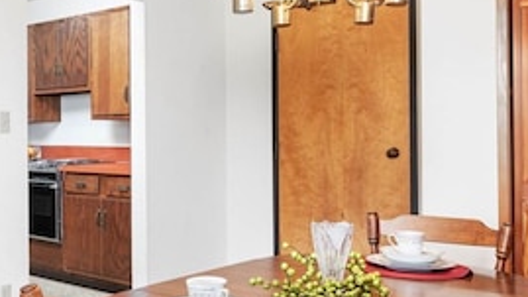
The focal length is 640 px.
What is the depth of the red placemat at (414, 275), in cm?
188.0
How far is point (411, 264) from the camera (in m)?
1.910
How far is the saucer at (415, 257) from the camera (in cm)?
193.0
